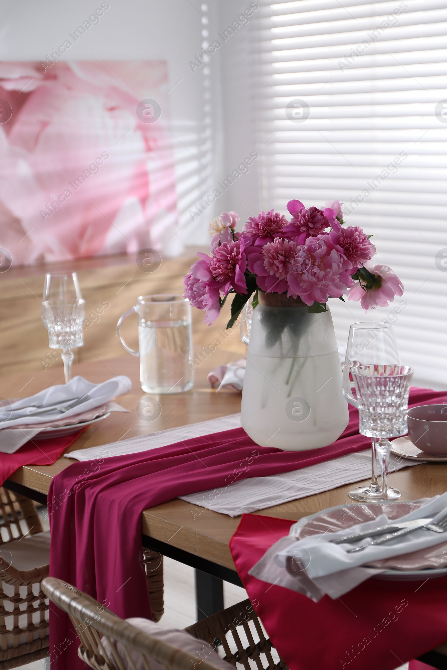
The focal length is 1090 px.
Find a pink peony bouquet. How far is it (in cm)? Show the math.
Pixel: (289, 263)
Opposite edges: (192, 267), (387, 267)
Apparent size = 387 - 192 = 195 px
Real size ≈ 28.2 cm
Depth = focal length * real size / apparent size = 1090 * 28.2 / 195 = 157.6 cm
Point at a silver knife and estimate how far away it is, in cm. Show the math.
Pixel: (381, 531)
Opposite edges: (329, 541), (431, 519)
Apparent size = sqrt((431 - 329)^2 + (541 - 519)^2) = 104 px
Real size ≈ 12.6 cm
Depth = focal length * real size / apparent size = 1090 * 12.6 / 104 = 132.1 cm
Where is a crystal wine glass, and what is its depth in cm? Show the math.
Pixel: (368, 354)
Opposite edges: (366, 500), (370, 322)
Apparent size = sqrt((370 - 366)^2 + (500 - 322)^2) = 178 px
Real size ≈ 24.8 cm
Depth = focal length * real size / apparent size = 1090 * 24.8 / 178 = 151.9 cm
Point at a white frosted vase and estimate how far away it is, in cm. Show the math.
Pixel: (293, 377)
Opposite edges: (283, 294), (299, 449)
Apparent size = sqrt((299 - 283)^2 + (449 - 294)^2) = 156 px
Real size ≈ 23.4 cm
Depth = focal length * real size / apparent size = 1090 * 23.4 / 156 = 163.5 cm
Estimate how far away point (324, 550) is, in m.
1.252
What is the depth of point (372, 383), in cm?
145.7
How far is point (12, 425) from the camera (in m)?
1.825
